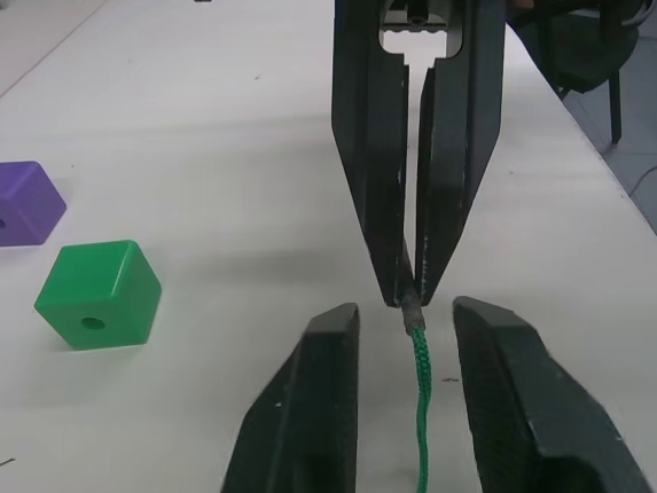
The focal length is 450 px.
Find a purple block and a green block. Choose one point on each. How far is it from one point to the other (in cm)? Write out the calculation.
Purple block: at (31, 205), depth ≈ 20.5 cm
Green block: at (100, 292), depth ≈ 15.2 cm
Offset in the image plane ≈ 7.4 cm
Depth offset = 20.5 − 15.2 = 5.3 cm
Distance = √(offset in the image plane² + depth offset²) = √(7.4² + 5.3²) = 9.1 cm
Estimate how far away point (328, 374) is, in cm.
7.1
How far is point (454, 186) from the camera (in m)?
0.10
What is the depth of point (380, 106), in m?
0.09
